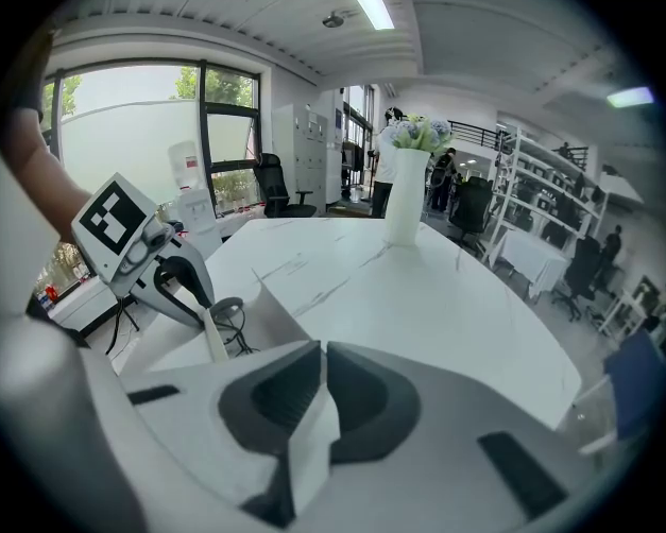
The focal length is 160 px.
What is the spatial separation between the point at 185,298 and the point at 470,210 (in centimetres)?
307.6

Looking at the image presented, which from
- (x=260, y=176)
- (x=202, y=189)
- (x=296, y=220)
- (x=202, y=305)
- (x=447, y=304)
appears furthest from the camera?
(x=260, y=176)

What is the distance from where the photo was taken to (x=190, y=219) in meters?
1.207

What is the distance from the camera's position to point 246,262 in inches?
12.53

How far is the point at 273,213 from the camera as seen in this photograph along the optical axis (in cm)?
178.8

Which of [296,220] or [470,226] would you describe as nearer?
[296,220]

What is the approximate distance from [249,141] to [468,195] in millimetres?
3552

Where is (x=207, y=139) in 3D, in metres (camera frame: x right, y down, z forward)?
(-1.556, -1.596, 1.347)

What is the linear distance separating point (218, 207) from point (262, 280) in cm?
253.7

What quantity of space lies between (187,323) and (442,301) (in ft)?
1.262

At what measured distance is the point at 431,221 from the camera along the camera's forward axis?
106.85 inches

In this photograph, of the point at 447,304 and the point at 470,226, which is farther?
the point at 470,226

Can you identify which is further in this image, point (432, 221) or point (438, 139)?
point (432, 221)

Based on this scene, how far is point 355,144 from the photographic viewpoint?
364.0cm

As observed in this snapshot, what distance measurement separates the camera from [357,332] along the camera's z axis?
19.2cm

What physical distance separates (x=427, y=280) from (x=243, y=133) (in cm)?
304.4

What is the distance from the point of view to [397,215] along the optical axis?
369mm

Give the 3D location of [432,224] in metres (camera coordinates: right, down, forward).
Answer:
(1.892, -0.788, 2.715)

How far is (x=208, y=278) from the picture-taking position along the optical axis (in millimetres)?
198

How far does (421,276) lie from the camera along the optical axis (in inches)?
11.71

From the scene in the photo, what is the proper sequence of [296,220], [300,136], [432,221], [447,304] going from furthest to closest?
[432,221] > [300,136] > [296,220] > [447,304]

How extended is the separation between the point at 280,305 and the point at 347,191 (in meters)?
4.139

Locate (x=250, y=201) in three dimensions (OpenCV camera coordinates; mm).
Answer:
(-1441, -1144, 2484)
